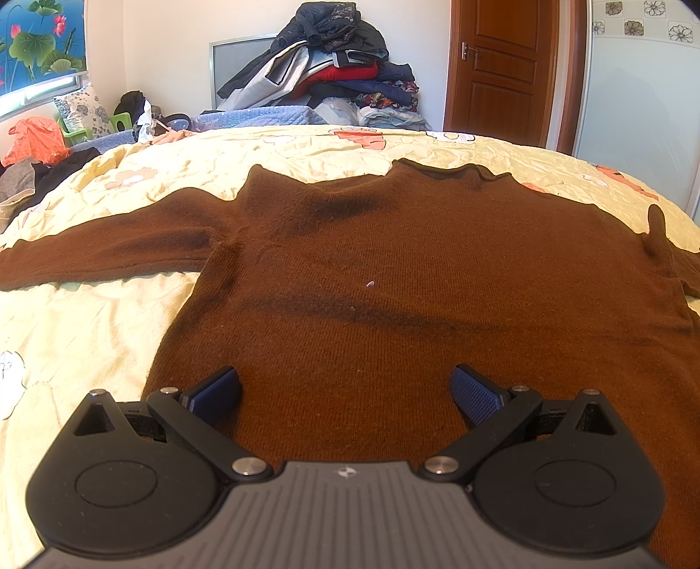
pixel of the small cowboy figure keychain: no small cowboy figure keychain visible
the yellow flowered bedspread at (88, 315) z distance from camera (meters): 0.173
the brown door depth estimate (meters): 1.804
camera range to the spot at pixel (361, 73) (meters): 1.589
sensor-to-spot at pixel (466, 230) distance (meters): 0.255
